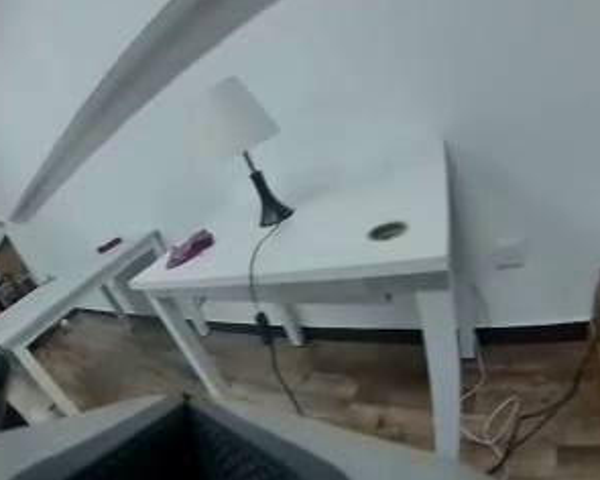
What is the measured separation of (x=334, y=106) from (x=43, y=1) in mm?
1344

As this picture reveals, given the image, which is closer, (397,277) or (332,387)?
(397,277)

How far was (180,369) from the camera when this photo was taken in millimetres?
1537

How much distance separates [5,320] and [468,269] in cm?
205.8

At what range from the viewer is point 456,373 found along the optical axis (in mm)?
500

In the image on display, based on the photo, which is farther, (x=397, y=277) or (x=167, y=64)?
(x=167, y=64)

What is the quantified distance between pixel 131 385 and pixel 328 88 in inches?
70.30

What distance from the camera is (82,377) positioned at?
67.21 inches

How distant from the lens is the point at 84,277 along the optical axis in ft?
3.928

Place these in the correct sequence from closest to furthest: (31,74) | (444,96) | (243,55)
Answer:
1. (444,96)
2. (243,55)
3. (31,74)

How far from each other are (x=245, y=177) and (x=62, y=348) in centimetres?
264.8

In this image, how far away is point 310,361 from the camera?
4.334 ft

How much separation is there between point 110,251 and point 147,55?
1.129 meters

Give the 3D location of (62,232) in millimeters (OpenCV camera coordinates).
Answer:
(-1984, -74, 2065)

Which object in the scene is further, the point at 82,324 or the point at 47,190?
the point at 82,324

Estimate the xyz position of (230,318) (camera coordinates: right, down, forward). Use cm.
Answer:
(-36.6, 43.6, 164.2)

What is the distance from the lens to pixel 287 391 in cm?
118.4

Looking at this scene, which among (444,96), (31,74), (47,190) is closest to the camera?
(444,96)

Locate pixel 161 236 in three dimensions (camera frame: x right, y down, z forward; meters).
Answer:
(-0.738, -0.020, 1.542)

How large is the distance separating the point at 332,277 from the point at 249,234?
0.341 metres

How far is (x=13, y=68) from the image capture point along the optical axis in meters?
1.101

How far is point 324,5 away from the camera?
75.1 centimetres

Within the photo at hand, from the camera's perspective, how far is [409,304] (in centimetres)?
113.9
